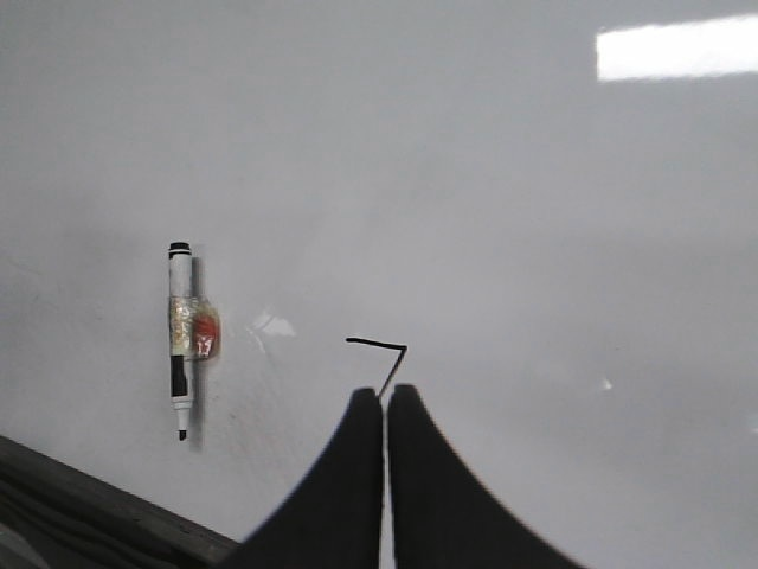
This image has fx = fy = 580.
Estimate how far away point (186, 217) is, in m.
0.450
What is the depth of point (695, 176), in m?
0.287
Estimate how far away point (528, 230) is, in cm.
32.3
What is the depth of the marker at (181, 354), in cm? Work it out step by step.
Physical size ≈ 14.0 cm
Opposite edges: (179, 242), (183, 439)
Size in the image = √((183 - 179)² + (439 - 242)²) = 197 px
Distance = focal length × physical size / size in the image = 580 × 14.0 / 197 = 41.2 cm
